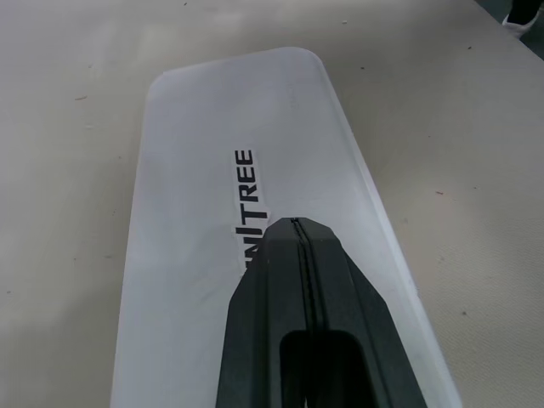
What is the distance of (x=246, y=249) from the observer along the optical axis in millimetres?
107

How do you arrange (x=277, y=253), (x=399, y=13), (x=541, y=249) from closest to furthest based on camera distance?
(x=277, y=253)
(x=541, y=249)
(x=399, y=13)

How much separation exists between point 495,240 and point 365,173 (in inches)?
2.02

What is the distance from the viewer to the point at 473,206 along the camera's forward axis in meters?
0.124

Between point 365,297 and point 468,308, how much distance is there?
0.199 ft

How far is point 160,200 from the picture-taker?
0.417 ft

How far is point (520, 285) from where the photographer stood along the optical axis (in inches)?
4.22

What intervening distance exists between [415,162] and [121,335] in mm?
121

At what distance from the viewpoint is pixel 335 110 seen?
0.145m

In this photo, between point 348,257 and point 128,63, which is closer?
point 348,257

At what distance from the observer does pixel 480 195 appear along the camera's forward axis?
126mm

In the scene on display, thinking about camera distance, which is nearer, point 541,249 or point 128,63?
point 541,249

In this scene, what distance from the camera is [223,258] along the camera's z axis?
106mm

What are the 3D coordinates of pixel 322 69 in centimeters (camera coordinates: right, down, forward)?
(2.6, -6.8, 16.7)

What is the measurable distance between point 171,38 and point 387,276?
0.194 m

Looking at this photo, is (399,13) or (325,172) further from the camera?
(399,13)

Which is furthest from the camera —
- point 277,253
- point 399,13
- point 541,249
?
point 399,13

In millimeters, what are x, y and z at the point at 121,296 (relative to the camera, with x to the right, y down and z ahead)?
(-47, 29, 106)

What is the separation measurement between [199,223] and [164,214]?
0.052 ft

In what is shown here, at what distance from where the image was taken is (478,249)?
115 mm

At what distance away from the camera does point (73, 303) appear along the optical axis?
114 mm

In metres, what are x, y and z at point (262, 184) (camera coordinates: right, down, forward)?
(-0.003, -0.008, 0.121)

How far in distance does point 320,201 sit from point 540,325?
0.076m
